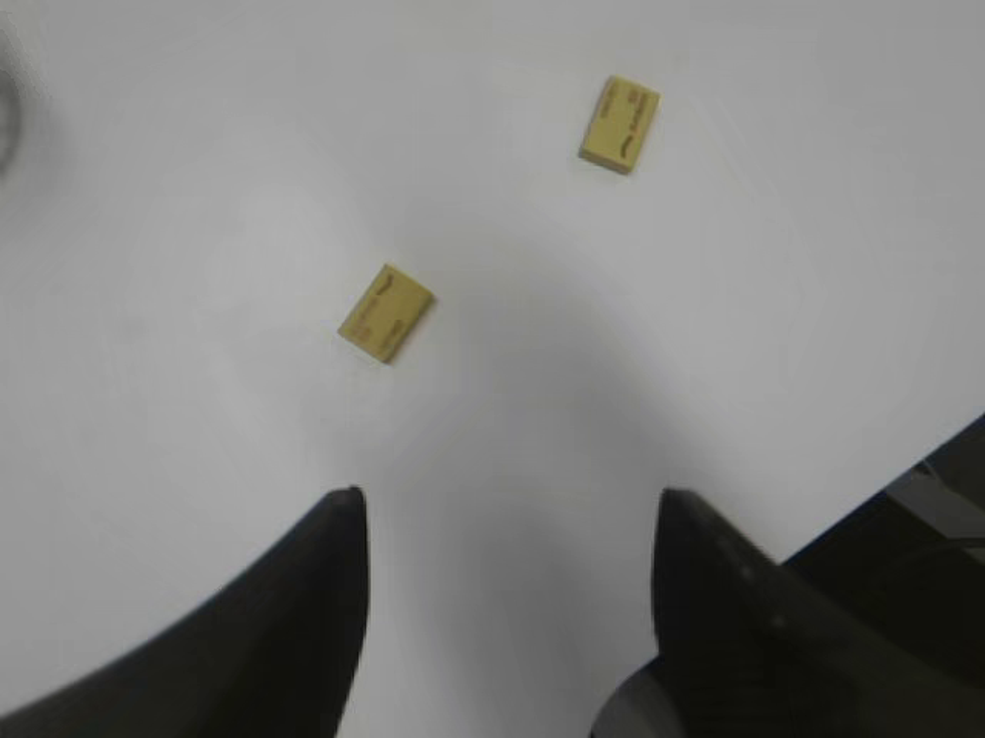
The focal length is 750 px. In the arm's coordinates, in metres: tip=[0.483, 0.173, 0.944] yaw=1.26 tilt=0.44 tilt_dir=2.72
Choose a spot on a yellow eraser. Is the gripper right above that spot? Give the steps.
Yellow eraser: pixel (627, 106)
Spot straight below the gripper: (476, 449)
Gap right in the image ≈ 0.059 m
Gap up in the image ≈ 0.138 m
Image right, in the arm's axes = (cos(yaw), sin(yaw)) = (cos(1.26), sin(1.26)) = (0.306, 0.952)
Image up, in the arm's axes = (-sin(yaw), cos(yaw)) = (-0.952, 0.306)
Move = gap right × image right + gap up × image up = 0.059 × (0.306, 0.952) + 0.138 × (-0.952, 0.306) = (-0.113, 0.098) m
New position = tip + move = (0.483, 0.173) + (-0.113, 0.098) = (0.370, 0.271) m
Distance to move = √((-0.113)² + 0.098²) = 0.150 m
Lined up (within 0.02 m)? 0.150 ≥ 0.02, so no
